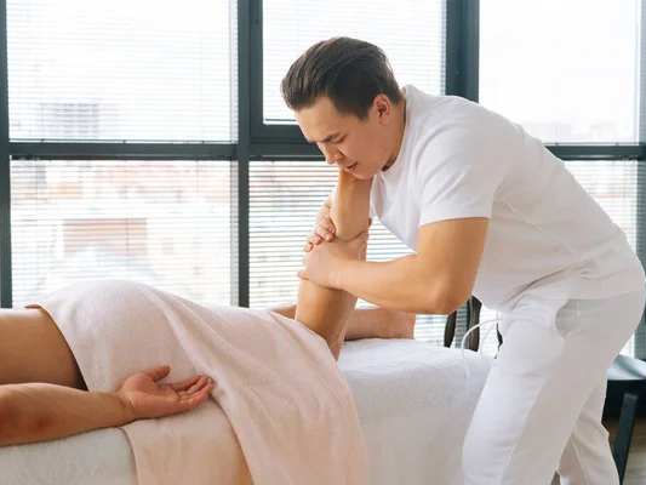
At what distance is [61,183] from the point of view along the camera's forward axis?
3.09 metres

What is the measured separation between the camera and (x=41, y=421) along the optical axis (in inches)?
63.4

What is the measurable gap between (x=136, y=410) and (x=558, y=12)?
2648 millimetres

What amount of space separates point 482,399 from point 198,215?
1694 millimetres

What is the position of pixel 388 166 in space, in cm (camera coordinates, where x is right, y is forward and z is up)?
(14, 192, 17)

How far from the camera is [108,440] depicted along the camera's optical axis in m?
1.67

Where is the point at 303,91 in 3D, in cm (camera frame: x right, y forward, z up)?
(-4, 174, 30)

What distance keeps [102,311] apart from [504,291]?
2.84ft

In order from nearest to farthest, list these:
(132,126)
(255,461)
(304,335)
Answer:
(255,461) < (304,335) < (132,126)

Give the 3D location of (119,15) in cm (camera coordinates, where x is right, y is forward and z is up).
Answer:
(-72, 311, 80)

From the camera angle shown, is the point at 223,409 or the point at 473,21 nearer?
the point at 223,409

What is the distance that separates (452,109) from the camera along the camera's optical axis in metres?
1.74

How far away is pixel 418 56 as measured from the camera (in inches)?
138

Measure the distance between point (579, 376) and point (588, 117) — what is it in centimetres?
216

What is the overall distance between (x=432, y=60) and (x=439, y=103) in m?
1.82

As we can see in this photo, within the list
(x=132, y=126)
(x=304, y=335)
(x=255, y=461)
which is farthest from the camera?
(x=132, y=126)

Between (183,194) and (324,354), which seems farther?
(183,194)

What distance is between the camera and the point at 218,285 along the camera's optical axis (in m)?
3.32

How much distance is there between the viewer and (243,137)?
10.6ft

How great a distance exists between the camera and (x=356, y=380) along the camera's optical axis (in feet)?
6.69

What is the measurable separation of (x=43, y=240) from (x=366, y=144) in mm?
1681

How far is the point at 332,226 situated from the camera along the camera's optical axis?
2.09 meters
